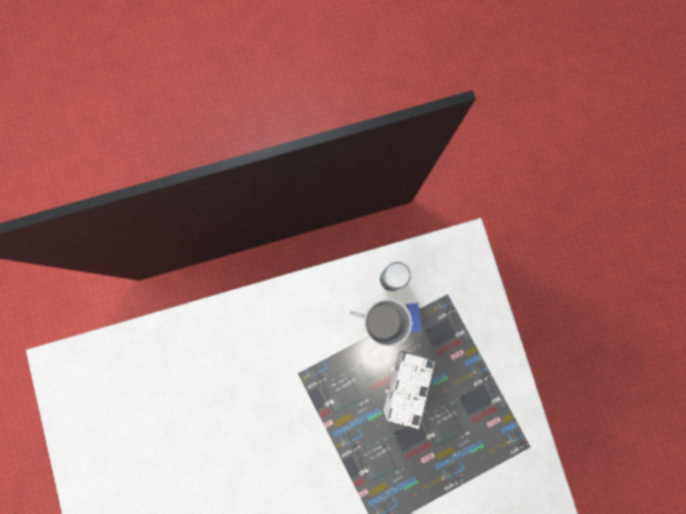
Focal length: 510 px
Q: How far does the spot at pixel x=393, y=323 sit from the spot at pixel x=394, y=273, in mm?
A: 163
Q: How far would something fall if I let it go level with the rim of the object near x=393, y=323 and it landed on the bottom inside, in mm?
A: 111
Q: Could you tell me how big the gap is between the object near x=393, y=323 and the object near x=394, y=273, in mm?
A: 21
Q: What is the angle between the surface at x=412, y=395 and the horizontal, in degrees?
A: 0
